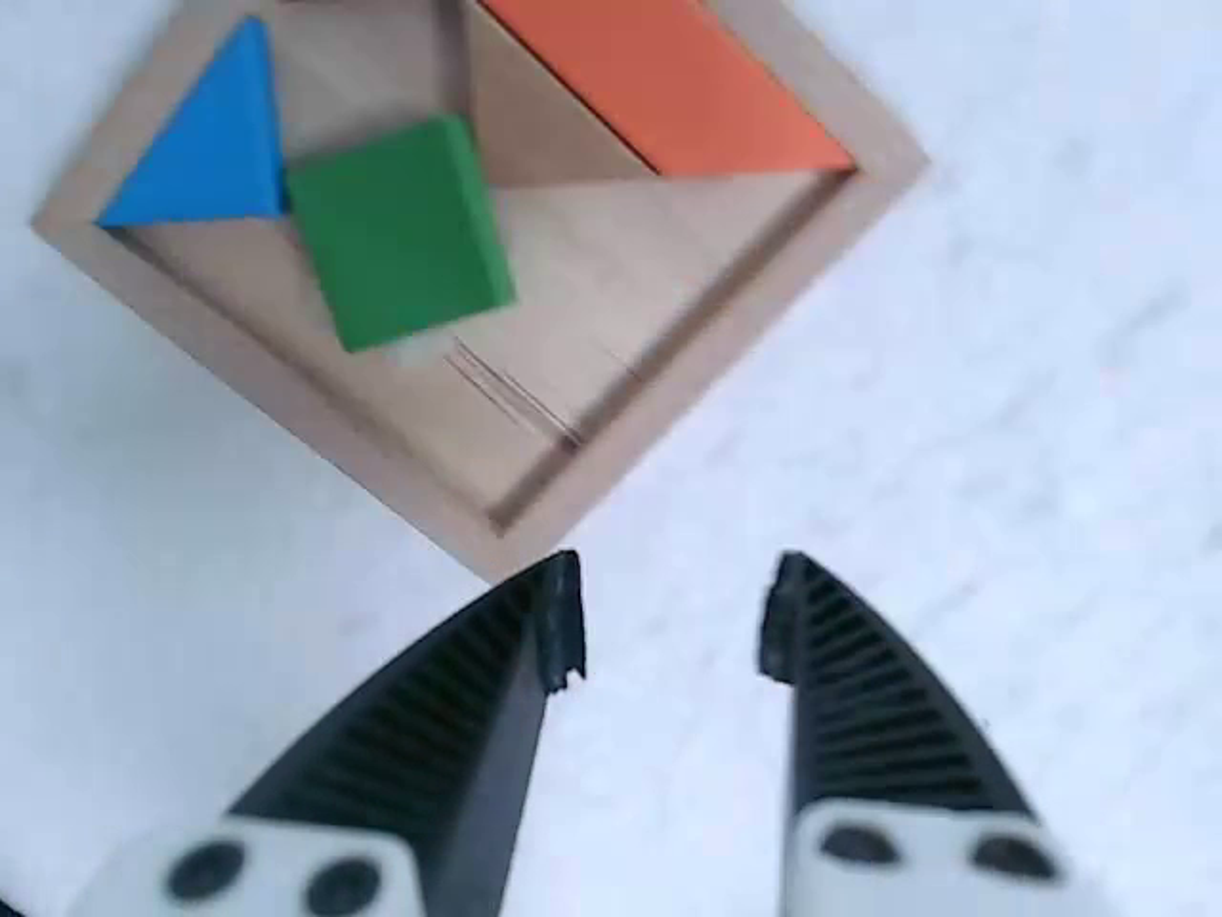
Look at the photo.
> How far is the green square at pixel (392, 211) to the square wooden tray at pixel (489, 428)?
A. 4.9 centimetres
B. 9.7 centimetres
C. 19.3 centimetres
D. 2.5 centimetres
A. 4.9 centimetres
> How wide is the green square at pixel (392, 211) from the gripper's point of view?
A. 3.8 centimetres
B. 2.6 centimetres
A. 3.8 centimetres
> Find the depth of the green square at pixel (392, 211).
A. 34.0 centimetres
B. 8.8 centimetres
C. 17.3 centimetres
C. 17.3 centimetres
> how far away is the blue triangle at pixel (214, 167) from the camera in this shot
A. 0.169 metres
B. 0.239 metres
A. 0.169 metres
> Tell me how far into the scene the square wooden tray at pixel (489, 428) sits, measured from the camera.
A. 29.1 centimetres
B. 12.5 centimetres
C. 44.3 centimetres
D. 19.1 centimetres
D. 19.1 centimetres
